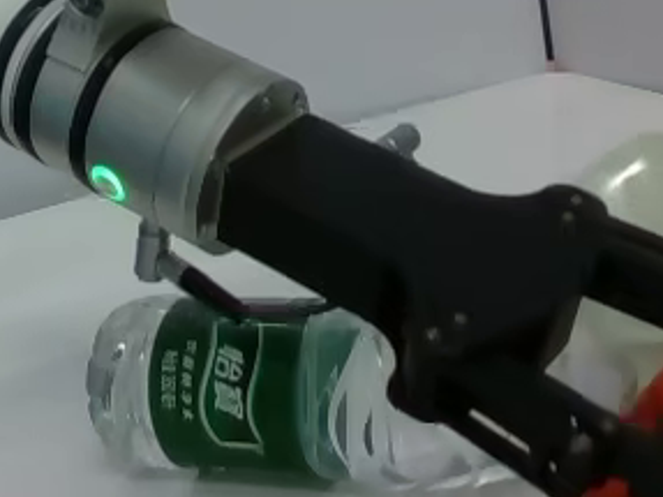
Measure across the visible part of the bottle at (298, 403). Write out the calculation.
True span ~ 4.9 cm
Edges: (294, 472), (305, 320)
Apparent span = sqrt((305 - 294)**2 + (472 - 320)**2) = 152 px
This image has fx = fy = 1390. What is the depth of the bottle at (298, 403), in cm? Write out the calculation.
Depth = focal length * true span / apparent span = 1390 * 4.9 / 152 = 44.8 cm
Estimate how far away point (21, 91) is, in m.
0.41
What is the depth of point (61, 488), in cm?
50.2
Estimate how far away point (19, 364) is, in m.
0.62
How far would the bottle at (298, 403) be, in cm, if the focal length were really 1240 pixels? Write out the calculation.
Depth = focal length * true span / apparent span = 1240 * 4.9 / 152 = 40.0 cm
